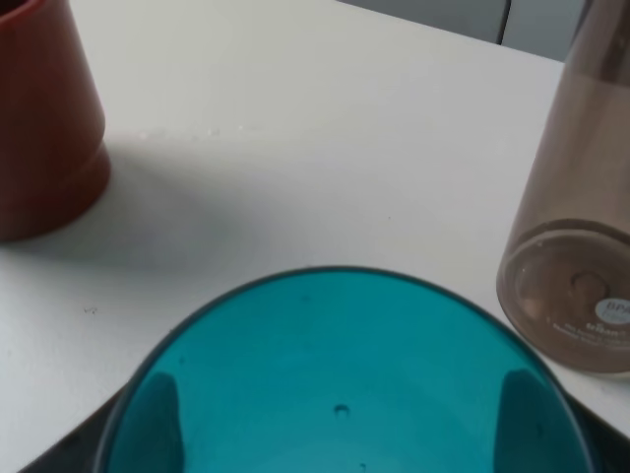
How far back from the lens is the surface at (283, 165)? I need it in centimeters. 26.3 centimeters
Range to the surface at (272, 146)? I need it in centimeters. 27.0 centimeters
What's the z-distance of the surface at (352, 112) from the camera? I need it in centimeters. 28.6 centimeters
Say which is nearer to the lens: the surface at (304, 125) or the surface at (473, 266). the surface at (473, 266)
Estimate the true distance between the surface at (418, 87) and the surface at (272, 146). I need it in centimeters. 8.4 centimeters
